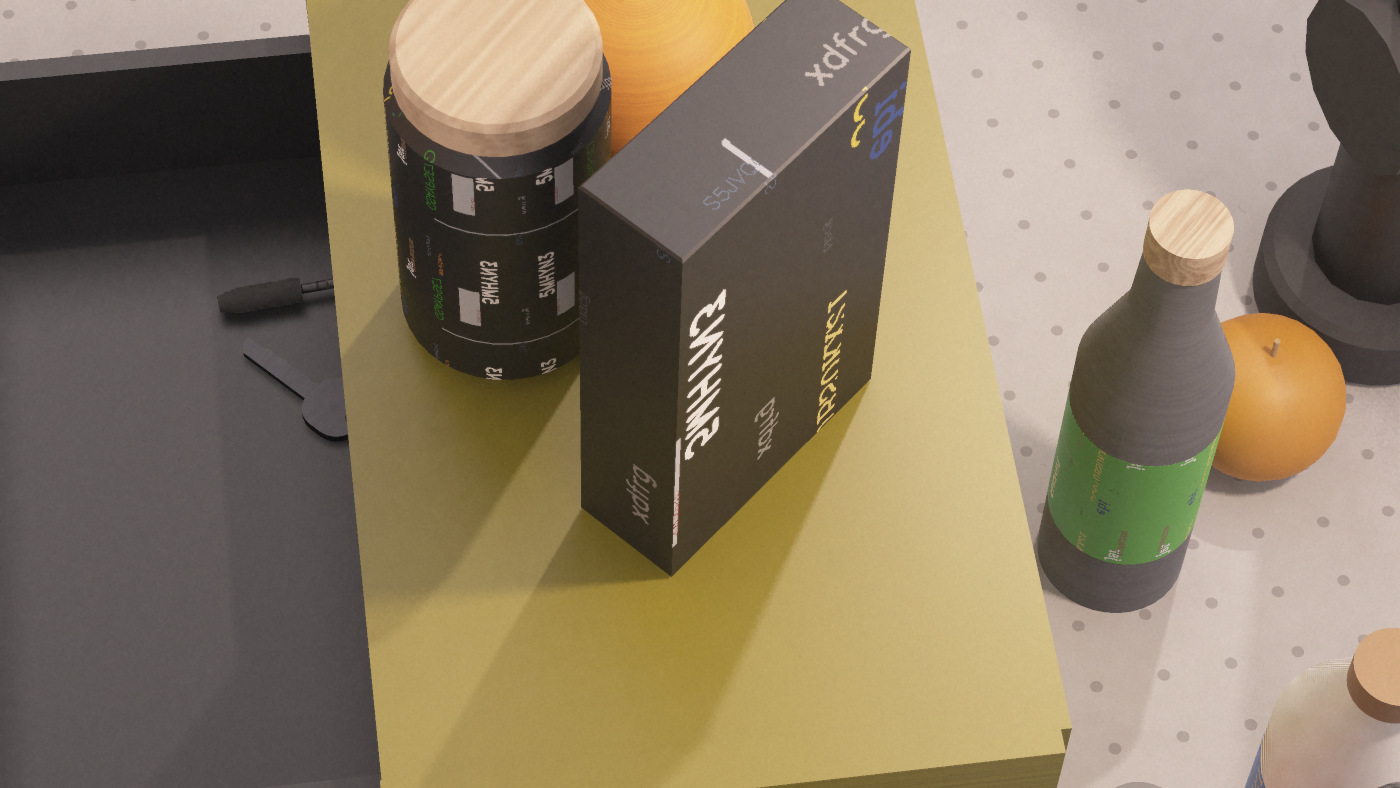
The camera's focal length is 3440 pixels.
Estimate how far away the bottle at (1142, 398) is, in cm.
128.5
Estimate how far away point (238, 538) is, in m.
1.163
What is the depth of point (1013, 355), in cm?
146.2
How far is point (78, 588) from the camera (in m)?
1.152
